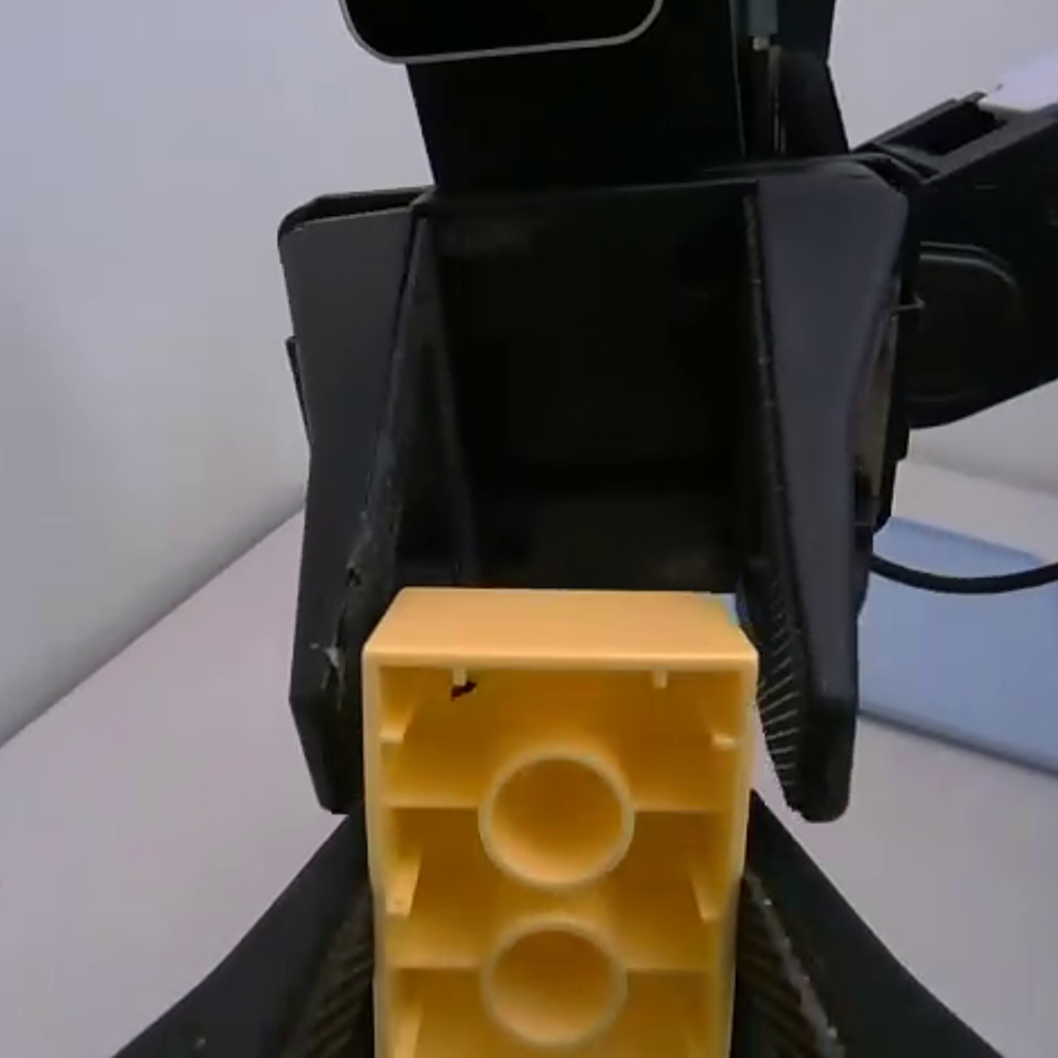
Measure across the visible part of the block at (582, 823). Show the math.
Physical size ≈ 3.1 cm
Opposite edges: (368, 823), (745, 823)
Size in the image = 745 − 368 = 377 px
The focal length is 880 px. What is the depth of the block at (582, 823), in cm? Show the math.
Distance from the camera = focal length × physical size / size in the image = 880 × 3.1 / 377 = 7.2 cm
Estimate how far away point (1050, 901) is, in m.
0.428
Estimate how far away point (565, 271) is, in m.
0.131
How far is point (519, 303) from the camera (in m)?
0.134
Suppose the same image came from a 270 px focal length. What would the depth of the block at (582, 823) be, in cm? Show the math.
Distance from the camera = focal length × physical size / size in the image = 270 × 3.1 / 377 = 2.2 cm
